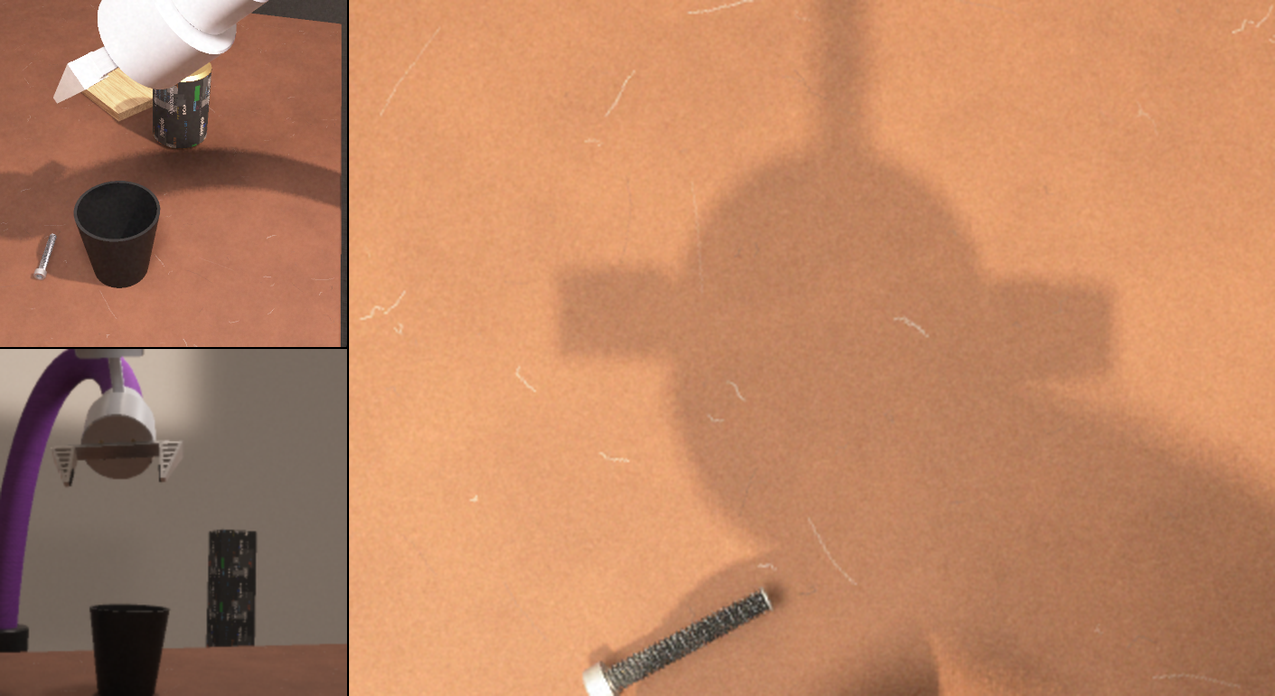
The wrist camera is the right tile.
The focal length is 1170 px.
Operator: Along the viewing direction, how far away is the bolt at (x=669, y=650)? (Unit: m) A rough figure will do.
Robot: 0.32 m, roughly.
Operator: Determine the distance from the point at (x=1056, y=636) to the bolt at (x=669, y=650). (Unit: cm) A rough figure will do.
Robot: 11 cm
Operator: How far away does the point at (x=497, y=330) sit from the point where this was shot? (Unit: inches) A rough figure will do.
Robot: Estimated at 15 in.
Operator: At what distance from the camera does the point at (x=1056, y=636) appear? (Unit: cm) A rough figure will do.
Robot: I'd say 32 cm.
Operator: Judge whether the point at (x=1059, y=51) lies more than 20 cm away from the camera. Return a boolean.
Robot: True
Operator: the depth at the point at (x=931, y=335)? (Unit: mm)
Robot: Approximately 357 mm.
